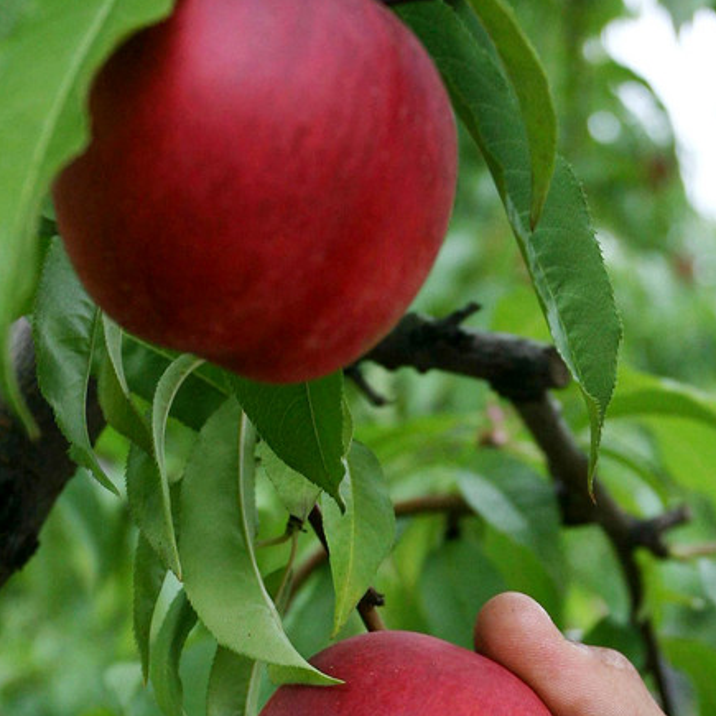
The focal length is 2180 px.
(1) Depth to the green leaf @ x=560, y=221, please.
a. 86.8 cm b. 41.5 cm
Solution: b
(2) Please report the distance between the lens and the spot at x=63, y=112.
a. 15.3 cm b. 23.0 cm c. 10.1 cm d. 34.6 cm
Solution: d
(3) Give me the direct distance from the green leaf @ x=560, y=221 to the spot at x=63, y=112.
a. 26.5 cm b. 10.6 cm c. 6.8 cm d. 16.8 cm
Solution: b
(4) Need the farther of the spot at x=288, y=247 and the spot at x=356, y=497 from the camera.
a. the spot at x=356, y=497 b. the spot at x=288, y=247
Solution: a
